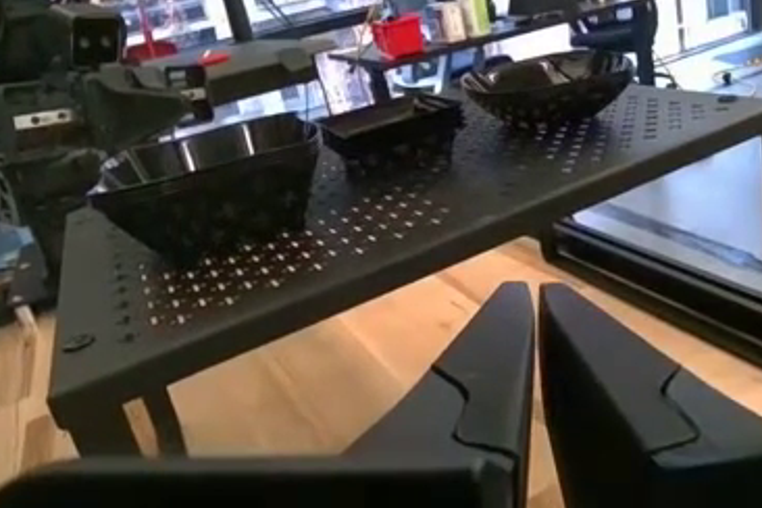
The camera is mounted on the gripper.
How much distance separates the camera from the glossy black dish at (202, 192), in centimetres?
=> 25.6
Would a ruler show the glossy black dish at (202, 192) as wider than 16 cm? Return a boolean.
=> false
